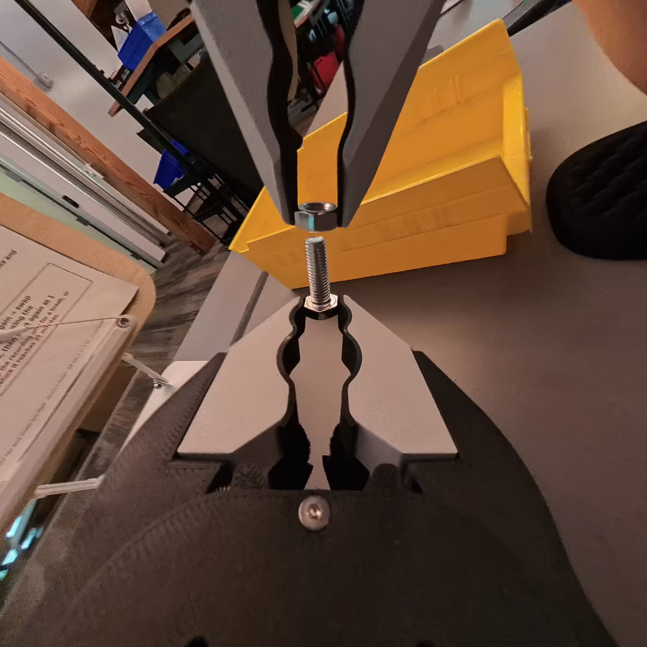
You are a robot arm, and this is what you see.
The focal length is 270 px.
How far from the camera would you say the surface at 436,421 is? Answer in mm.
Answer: 71 mm.
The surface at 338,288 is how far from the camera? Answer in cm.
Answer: 34.1 cm.
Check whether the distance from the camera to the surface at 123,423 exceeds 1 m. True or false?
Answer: True.
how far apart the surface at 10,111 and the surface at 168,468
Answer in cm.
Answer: 522.2 cm.
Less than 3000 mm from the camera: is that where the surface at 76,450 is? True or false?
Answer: True.
